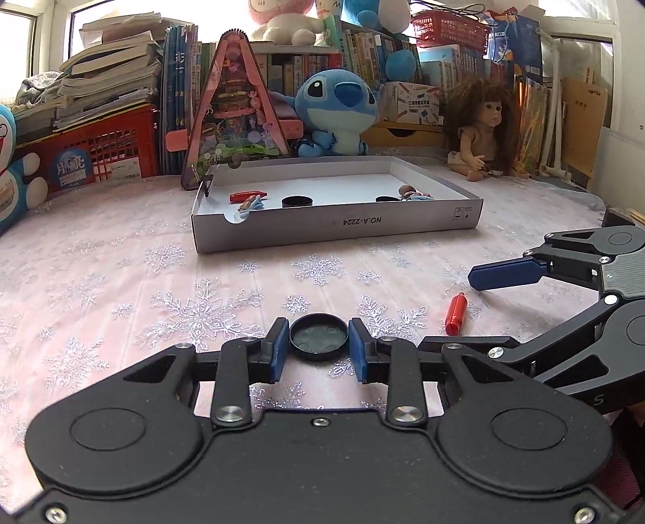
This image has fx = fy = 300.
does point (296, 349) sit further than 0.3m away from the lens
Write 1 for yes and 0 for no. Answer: 0
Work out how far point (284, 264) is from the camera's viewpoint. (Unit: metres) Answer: 0.233m
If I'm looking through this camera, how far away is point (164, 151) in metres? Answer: 0.473m
